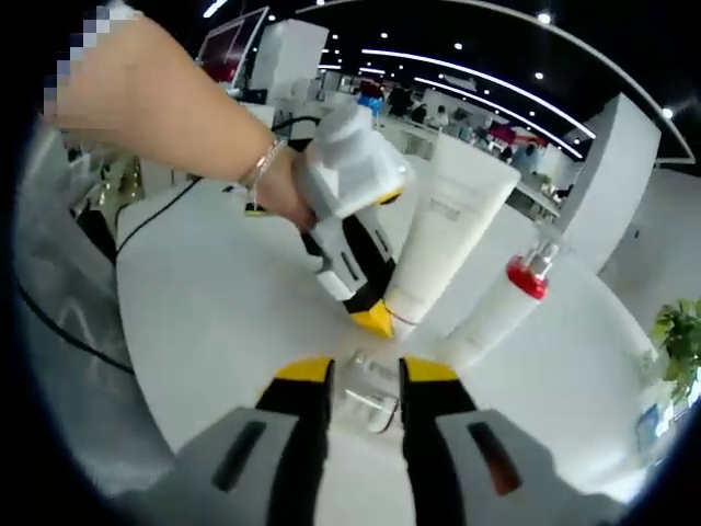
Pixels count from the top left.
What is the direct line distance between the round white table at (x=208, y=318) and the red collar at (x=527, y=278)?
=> I'd say 27.5 centimetres.
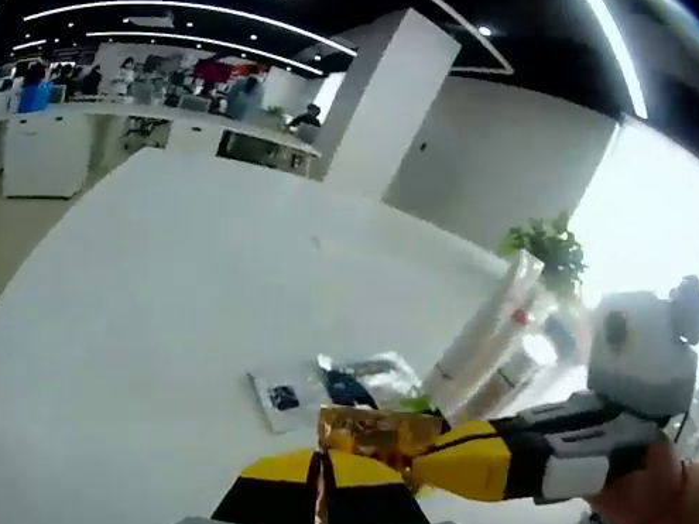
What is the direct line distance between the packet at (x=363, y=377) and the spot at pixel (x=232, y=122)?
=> I'd say 269.9 centimetres.
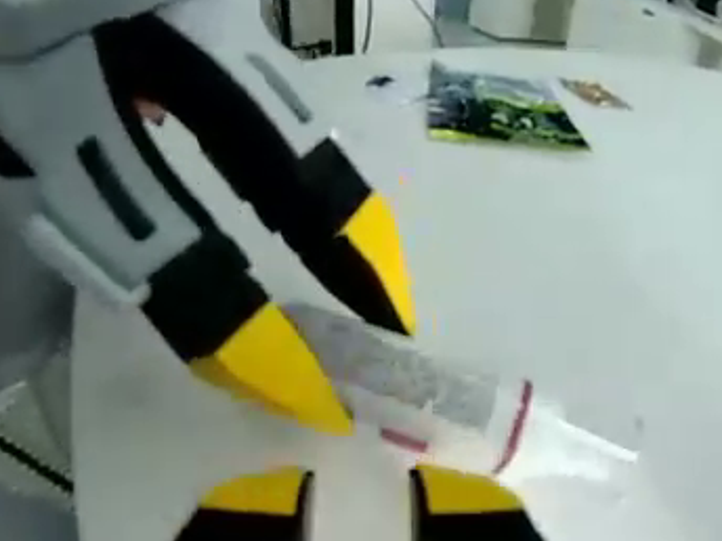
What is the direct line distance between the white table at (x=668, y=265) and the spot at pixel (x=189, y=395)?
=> I'd say 24.5 centimetres.
